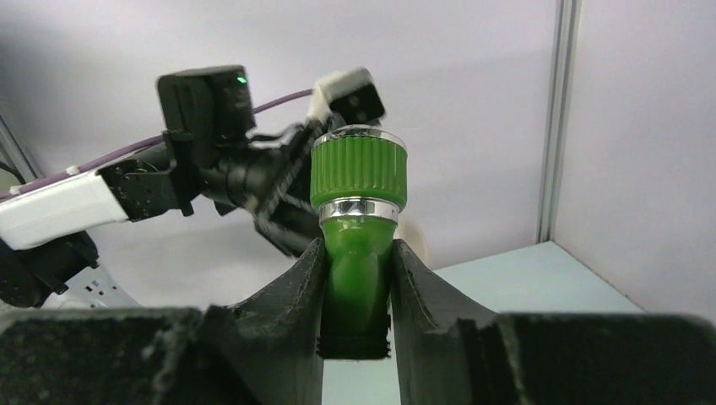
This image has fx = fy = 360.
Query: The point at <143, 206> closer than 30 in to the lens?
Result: Yes
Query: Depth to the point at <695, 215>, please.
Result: Its depth is about 552 mm.
